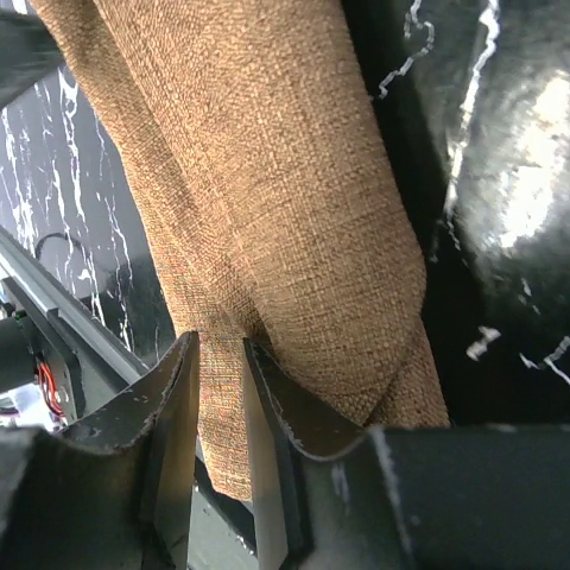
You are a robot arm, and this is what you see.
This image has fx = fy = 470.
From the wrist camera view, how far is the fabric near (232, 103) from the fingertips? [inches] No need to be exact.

My estimate: 3 in.

